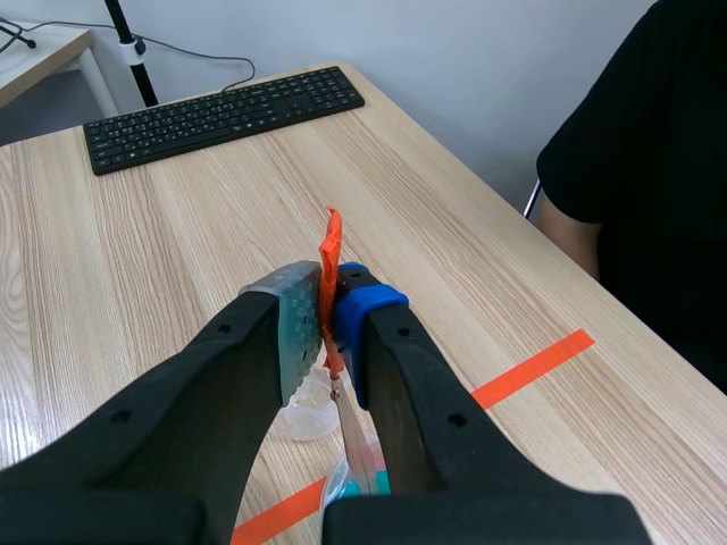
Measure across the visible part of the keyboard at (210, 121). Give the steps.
True size ≈ 42.2 cm
Opposite edges: (88, 150), (354, 87)
Size in the image = √((354 - 88)² + (150 - 87)²) = 273 px
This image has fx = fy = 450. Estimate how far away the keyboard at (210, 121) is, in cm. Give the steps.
Depth = focal length · true size / size in the image = 450 · 42.2 / 273 = 69.6 cm
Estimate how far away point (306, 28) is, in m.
0.807
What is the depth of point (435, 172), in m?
0.640
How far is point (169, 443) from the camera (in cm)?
6.6
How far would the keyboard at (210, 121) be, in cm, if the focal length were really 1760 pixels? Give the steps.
Depth = focal length · true size / size in the image = 1760 · 42.2 / 273 = 272.1 cm
